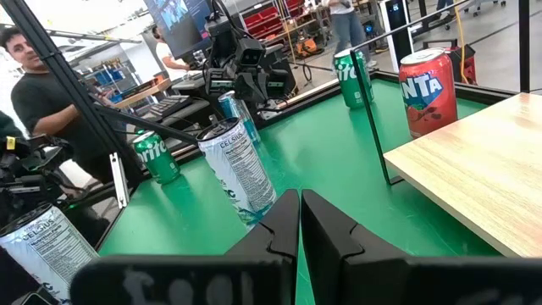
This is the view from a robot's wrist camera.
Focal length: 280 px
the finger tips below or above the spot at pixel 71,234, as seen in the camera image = above
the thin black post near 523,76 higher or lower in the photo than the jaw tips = higher
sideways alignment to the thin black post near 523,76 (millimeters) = 301 to the right
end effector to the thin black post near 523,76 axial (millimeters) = 260
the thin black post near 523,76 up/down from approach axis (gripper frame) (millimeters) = 27 up
